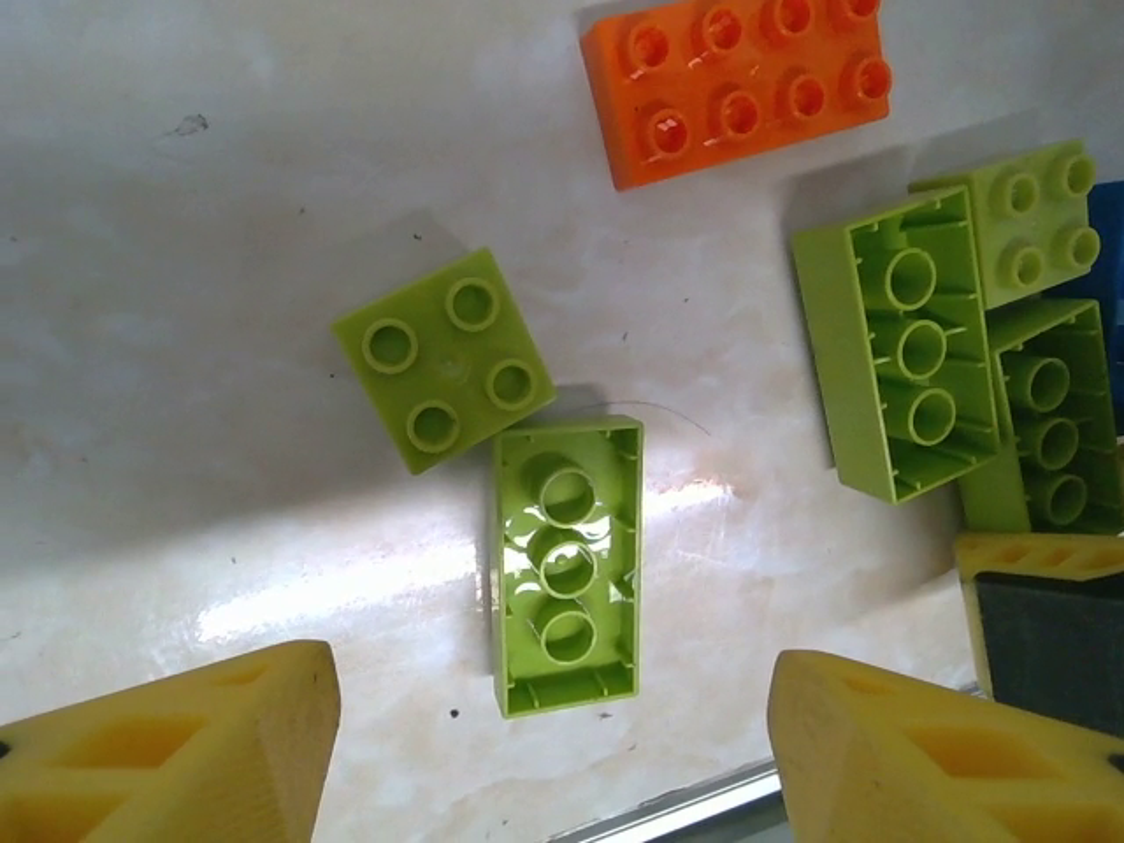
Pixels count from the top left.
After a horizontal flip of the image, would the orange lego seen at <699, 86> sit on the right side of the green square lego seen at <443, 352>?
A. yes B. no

B.

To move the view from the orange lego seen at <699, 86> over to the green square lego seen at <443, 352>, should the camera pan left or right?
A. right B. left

B.

